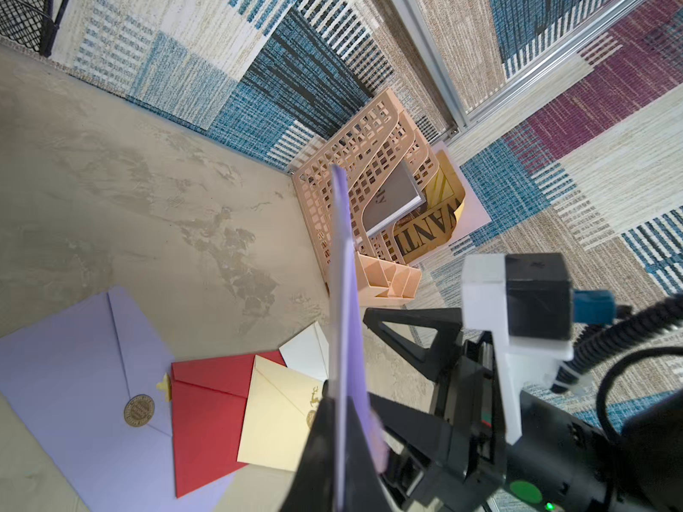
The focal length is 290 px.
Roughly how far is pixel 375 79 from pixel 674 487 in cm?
63.2

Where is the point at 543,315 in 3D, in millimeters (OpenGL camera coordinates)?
(87, -24, -125)

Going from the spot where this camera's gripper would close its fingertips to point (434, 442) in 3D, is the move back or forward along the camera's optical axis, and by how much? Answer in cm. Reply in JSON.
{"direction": "forward", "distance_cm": 6.3}

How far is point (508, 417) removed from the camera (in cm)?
15.7

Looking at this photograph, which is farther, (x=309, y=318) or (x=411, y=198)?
(x=411, y=198)

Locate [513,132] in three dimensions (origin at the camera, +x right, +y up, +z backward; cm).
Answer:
(44.5, 30.2, -73.6)

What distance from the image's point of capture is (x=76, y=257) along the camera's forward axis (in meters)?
0.277

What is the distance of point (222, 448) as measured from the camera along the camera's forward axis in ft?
0.983

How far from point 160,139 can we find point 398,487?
49.2 cm

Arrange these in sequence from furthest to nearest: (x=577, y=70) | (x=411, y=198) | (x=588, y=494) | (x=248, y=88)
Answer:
(x=577, y=70) → (x=411, y=198) → (x=248, y=88) → (x=588, y=494)

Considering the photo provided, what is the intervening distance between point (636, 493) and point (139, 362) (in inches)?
14.79

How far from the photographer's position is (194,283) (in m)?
0.359

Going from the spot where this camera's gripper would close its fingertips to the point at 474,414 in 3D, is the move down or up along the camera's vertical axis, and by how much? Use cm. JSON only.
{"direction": "down", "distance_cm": 4.2}

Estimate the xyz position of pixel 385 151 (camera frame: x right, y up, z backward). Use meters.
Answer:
(0.096, 0.218, -0.629)

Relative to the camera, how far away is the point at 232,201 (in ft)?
1.579

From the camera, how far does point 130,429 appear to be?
0.251m

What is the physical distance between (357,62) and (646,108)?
60.6 cm

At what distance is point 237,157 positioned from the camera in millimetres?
547

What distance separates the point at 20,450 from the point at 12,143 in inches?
10.49

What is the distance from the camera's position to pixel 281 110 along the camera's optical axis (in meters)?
0.554

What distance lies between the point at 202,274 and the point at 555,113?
0.835 m

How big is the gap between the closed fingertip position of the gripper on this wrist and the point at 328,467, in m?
0.033

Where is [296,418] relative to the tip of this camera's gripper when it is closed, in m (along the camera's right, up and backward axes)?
(-0.059, -0.153, -0.286)

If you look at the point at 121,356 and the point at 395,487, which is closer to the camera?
the point at 395,487

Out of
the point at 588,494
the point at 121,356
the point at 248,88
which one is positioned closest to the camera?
the point at 588,494

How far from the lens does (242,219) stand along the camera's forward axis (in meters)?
0.483
